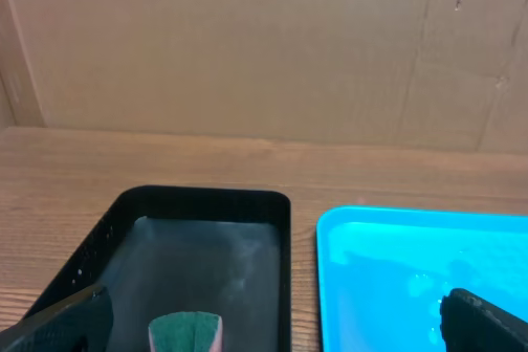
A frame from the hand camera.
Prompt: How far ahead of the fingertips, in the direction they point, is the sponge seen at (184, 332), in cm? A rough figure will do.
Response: Around 10 cm forward.

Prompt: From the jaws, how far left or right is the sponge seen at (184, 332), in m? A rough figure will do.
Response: 0.06 m to the left, roughly.

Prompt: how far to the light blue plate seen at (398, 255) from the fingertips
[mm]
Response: Looks like 297 mm.

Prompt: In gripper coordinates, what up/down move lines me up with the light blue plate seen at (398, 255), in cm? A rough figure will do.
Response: Move the gripper 15 cm down.

